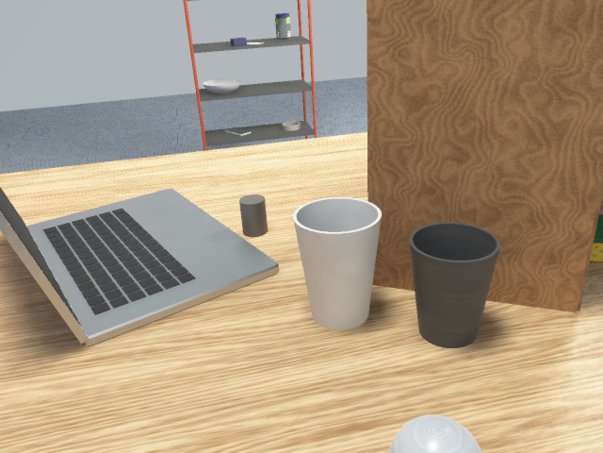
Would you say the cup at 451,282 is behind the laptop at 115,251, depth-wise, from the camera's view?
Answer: No.
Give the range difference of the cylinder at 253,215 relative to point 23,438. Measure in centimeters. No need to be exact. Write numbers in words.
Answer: Twenty-eight centimetres.
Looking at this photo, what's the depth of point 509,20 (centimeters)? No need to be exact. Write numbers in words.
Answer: Forty-four centimetres.
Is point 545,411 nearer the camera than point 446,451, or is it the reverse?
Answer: Point 446,451.
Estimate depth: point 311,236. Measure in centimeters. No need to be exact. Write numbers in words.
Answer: Forty-seven centimetres.
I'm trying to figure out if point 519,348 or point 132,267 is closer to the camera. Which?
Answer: Point 519,348.
